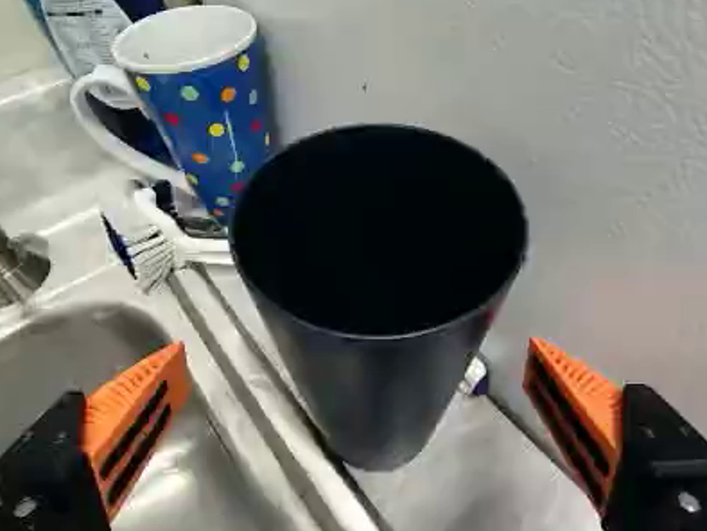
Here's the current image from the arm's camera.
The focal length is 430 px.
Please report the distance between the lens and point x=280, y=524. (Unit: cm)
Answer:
22.8 cm.
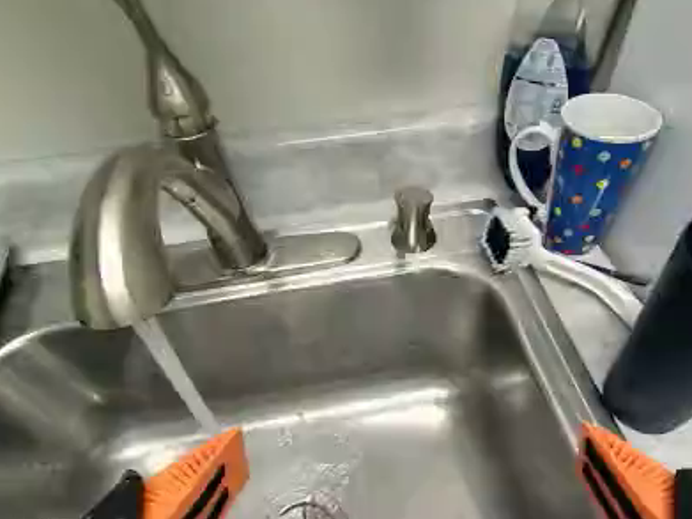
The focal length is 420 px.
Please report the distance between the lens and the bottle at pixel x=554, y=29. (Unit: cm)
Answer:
41.4 cm.
